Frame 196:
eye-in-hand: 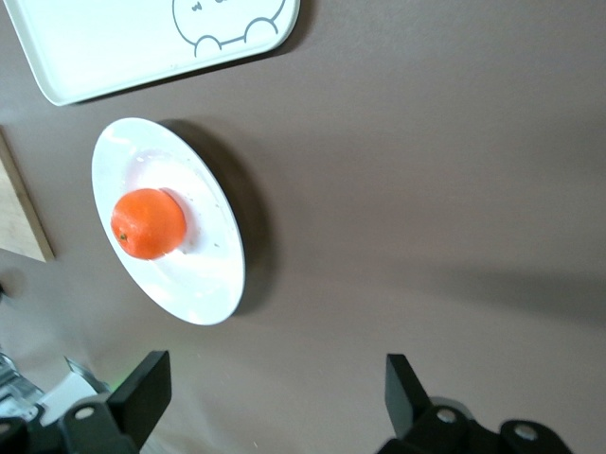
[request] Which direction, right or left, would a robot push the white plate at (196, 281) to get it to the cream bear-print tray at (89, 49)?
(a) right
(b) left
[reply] (b)
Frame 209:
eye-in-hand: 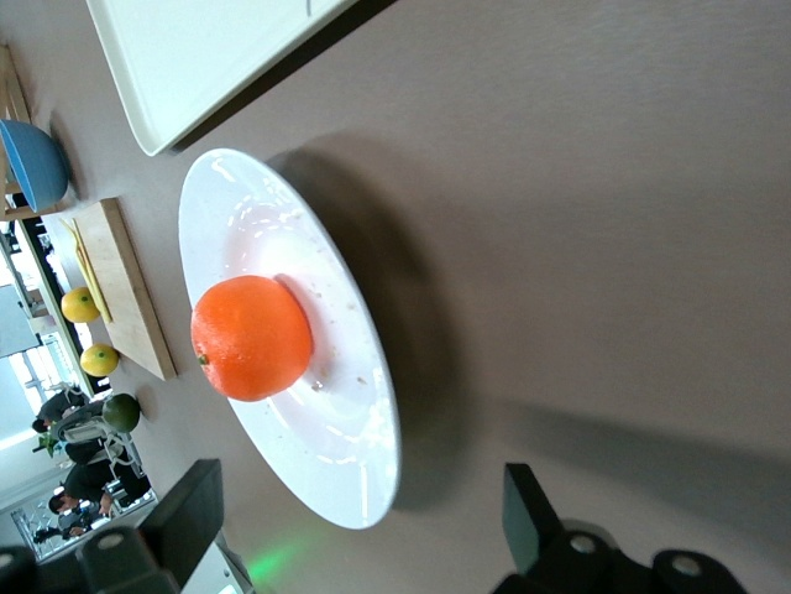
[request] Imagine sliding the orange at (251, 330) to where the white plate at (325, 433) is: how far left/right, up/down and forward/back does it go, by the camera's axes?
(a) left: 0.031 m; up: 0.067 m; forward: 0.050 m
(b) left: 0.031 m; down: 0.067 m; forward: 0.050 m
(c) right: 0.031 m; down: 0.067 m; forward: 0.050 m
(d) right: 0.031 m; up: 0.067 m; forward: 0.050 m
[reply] (c)
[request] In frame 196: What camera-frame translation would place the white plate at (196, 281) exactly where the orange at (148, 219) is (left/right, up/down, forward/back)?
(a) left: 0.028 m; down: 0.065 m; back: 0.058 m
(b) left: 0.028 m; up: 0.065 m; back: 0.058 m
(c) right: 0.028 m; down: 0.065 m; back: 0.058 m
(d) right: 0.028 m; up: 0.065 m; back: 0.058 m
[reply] (b)
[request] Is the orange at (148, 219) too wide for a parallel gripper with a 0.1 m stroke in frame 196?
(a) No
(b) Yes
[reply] (a)
